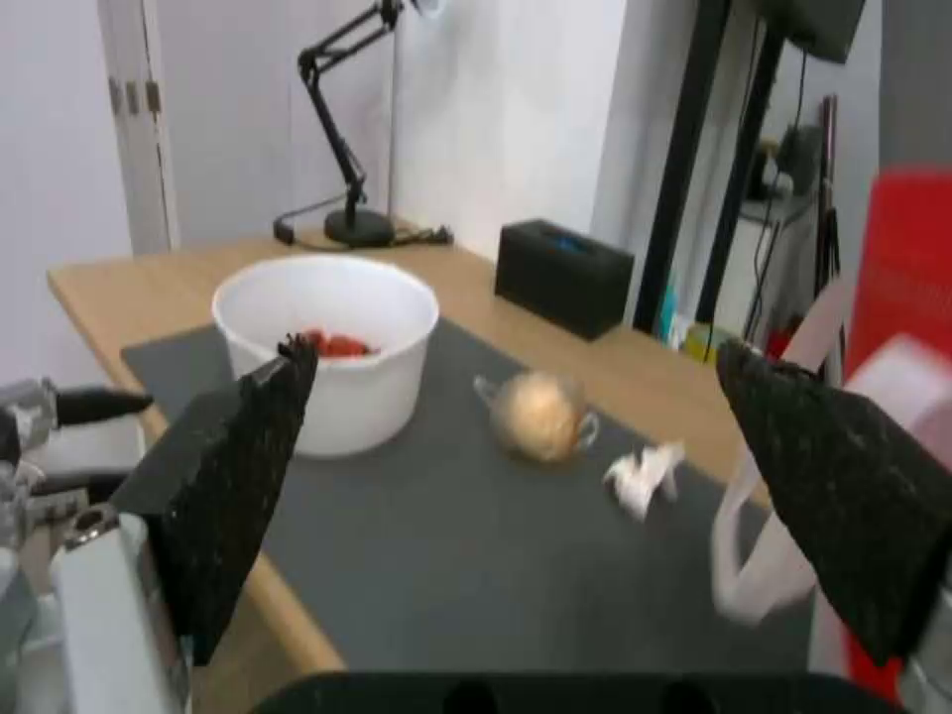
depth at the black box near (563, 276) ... 79.6 centimetres
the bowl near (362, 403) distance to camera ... 45.0 centimetres
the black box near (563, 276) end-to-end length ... 23.1 centimetres
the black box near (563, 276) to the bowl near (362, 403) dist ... 44.8 centimetres
